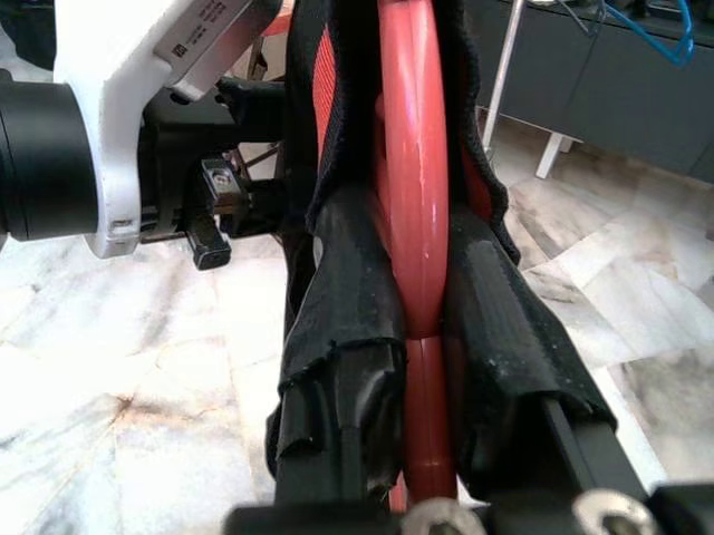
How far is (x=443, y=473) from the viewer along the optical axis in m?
0.066

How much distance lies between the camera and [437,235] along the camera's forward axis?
2.44 inches

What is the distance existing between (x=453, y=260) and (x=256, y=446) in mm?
913

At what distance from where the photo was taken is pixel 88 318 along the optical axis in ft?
3.573

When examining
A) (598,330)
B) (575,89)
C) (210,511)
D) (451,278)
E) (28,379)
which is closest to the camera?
(451,278)

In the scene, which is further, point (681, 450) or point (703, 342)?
point (703, 342)

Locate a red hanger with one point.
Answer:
(414,200)

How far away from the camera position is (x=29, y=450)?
0.862 metres

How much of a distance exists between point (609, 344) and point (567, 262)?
288 mm

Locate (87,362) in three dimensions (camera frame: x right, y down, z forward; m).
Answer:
(-0.600, 0.219, 1.003)

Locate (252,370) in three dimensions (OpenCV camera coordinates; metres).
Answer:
(-0.229, 0.236, 1.002)

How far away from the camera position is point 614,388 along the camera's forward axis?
1.004m

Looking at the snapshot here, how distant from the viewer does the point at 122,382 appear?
0.970 meters

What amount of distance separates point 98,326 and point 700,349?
1461mm

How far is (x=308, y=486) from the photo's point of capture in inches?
2.63

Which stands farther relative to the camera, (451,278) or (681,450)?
(681,450)

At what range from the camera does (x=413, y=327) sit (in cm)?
6.4

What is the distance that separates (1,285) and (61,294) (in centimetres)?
16.5
